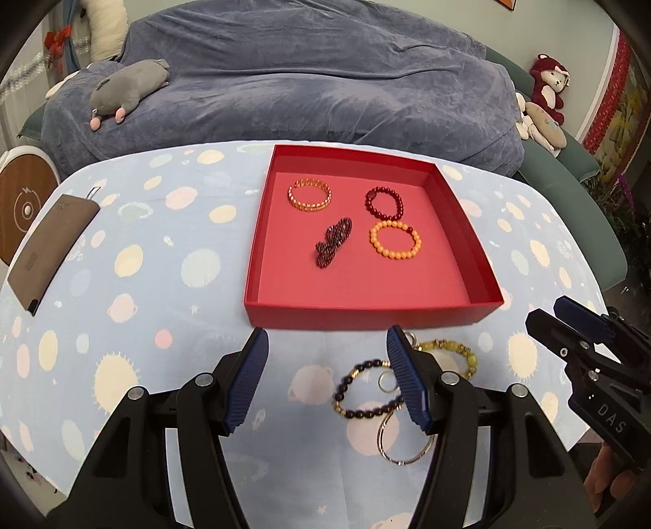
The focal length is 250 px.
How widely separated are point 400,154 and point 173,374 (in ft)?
1.636

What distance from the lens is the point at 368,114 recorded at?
0.753 m

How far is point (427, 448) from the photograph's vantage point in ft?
0.546

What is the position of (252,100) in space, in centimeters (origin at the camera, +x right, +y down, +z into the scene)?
(-24.5, -54.9, 68.2)

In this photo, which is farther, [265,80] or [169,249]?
[265,80]

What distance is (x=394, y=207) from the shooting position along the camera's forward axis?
13.28 inches

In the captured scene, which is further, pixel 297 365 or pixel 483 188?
pixel 483 188

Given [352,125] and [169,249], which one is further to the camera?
[352,125]

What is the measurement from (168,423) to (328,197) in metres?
0.299

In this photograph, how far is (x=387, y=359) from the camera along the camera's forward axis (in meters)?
0.214

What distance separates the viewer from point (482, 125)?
2.774 ft

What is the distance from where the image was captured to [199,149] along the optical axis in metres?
0.377

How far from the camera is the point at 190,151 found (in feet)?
1.218

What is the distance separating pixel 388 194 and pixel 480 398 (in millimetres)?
325

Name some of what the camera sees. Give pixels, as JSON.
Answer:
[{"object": "gold bangle", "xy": [310, 194]}, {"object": "grey plush", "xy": [129, 86]}, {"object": "thin metal hoop", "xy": [400, 459]}, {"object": "brown pouch", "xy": [52, 248]}, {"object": "bunched garnet strand", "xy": [333, 243]}, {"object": "dark red bead bracelet", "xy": [384, 202]}]

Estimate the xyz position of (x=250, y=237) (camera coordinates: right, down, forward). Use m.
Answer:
(-0.087, -0.031, 0.275)

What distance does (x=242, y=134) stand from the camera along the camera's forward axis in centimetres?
72.2

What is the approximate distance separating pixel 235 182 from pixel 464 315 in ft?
1.095
